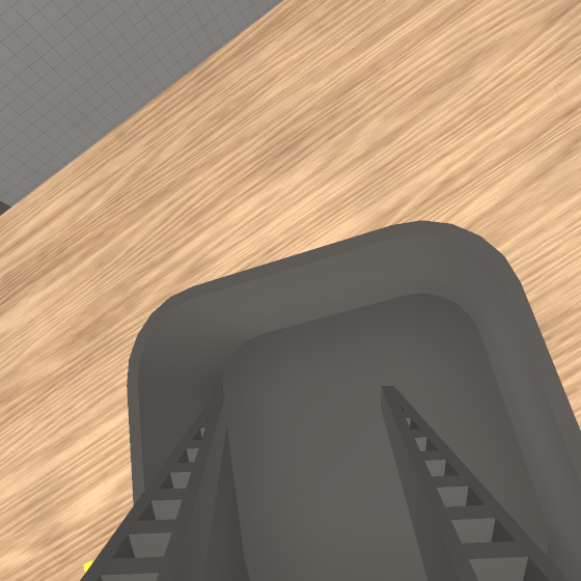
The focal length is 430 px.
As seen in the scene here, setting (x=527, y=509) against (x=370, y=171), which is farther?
(x=370, y=171)

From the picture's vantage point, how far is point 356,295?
20.6cm

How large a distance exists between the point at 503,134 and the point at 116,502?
292 mm

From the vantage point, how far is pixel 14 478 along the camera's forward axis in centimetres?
26.3

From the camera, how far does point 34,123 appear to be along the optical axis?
525mm

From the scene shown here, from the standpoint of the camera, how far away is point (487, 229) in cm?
22.1

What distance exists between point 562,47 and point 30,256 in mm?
362

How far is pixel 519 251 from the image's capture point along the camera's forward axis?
0.701ft

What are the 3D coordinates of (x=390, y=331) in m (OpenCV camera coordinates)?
(0.051, 0.021, 0.218)

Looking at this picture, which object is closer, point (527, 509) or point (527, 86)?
point (527, 509)

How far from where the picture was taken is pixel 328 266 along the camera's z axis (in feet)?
0.54

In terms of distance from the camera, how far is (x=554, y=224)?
212mm

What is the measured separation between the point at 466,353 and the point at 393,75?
0.568 feet

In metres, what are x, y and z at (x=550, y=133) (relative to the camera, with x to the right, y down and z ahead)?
(0.136, -0.082, 0.226)

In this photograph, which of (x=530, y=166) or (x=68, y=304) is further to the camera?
(x=68, y=304)

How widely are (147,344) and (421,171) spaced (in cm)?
17.1

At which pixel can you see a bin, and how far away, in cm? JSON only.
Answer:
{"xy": [323, 402], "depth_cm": 21.8}

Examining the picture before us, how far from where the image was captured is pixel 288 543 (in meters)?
0.20
